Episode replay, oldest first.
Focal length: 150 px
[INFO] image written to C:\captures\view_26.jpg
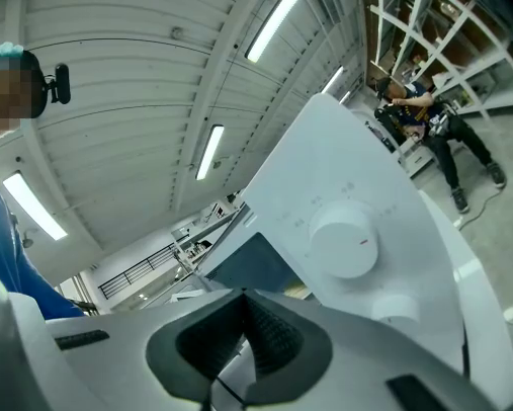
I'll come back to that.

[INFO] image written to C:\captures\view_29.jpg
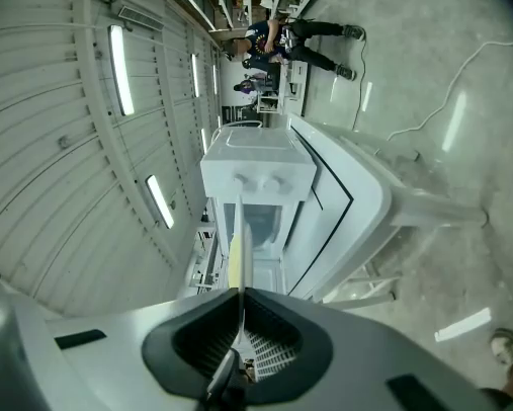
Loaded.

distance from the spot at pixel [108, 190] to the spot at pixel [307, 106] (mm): 3094
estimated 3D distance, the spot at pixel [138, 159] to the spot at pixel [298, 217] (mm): 2731
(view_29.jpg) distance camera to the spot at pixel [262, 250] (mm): 577
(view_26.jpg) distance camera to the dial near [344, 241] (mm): 69
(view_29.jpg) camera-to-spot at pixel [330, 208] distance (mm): 261
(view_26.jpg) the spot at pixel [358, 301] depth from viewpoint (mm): 87
